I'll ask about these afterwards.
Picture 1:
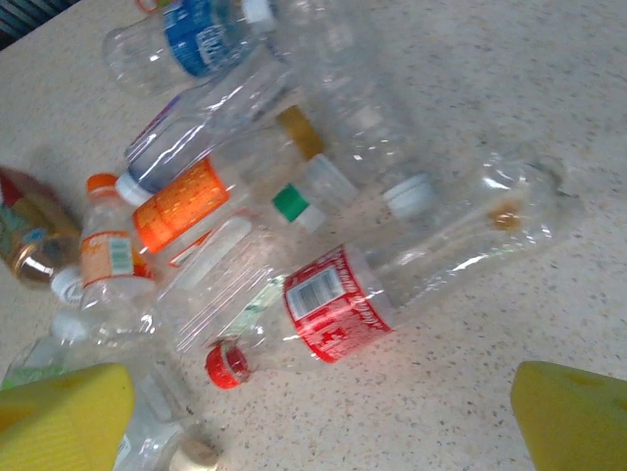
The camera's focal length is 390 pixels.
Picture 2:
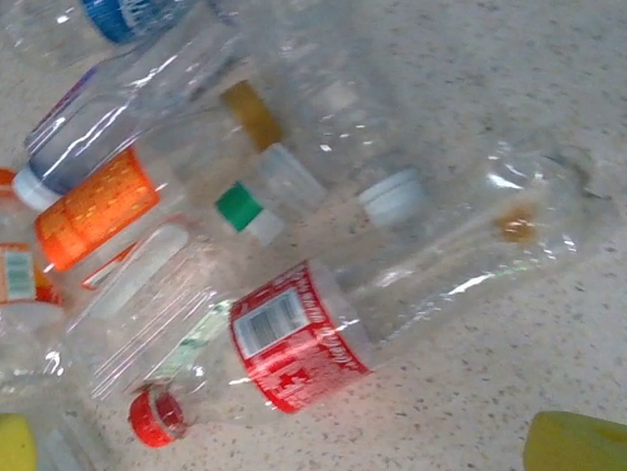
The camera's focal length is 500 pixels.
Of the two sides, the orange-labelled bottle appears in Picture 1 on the left.
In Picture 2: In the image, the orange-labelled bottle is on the left.
